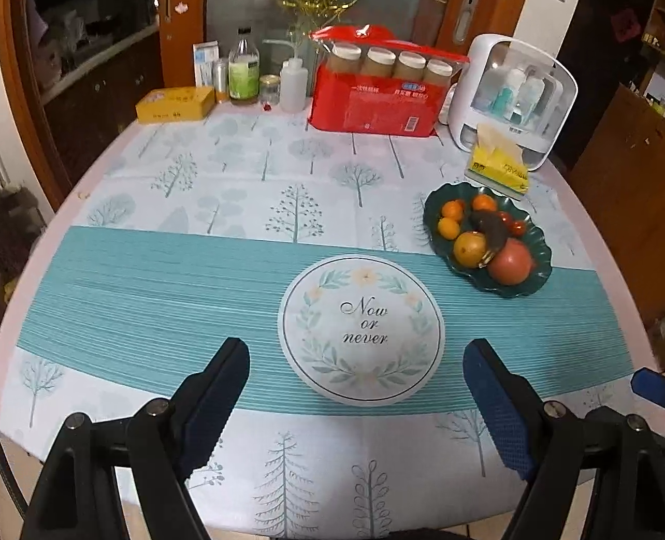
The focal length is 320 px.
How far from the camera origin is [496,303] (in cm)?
41.4

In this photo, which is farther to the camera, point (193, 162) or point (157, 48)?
point (157, 48)

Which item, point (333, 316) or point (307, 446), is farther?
point (333, 316)

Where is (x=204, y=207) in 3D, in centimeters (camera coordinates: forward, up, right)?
(46.2, 9.5, -20.0)

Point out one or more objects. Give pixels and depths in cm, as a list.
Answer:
- teal runner (146, 291): 36.5 cm
- round mat (361, 329): 37.2 cm

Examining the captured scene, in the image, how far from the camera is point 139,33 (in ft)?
4.343

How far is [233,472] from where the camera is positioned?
0.257 m

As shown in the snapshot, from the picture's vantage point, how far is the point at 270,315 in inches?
14.55

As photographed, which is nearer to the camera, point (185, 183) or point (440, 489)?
point (440, 489)

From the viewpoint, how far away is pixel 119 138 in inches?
22.36

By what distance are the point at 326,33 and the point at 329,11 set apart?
21.4 cm

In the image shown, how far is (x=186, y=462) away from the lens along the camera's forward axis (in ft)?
0.211

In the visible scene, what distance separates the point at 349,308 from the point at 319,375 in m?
0.093

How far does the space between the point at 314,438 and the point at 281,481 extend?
58 millimetres

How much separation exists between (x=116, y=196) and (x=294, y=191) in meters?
0.325

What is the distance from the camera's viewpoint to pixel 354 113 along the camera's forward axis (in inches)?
23.49

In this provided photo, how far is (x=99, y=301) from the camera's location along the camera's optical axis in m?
0.343

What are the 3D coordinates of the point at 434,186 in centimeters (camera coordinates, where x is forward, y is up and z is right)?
(56.3, 15.7, 19.1)
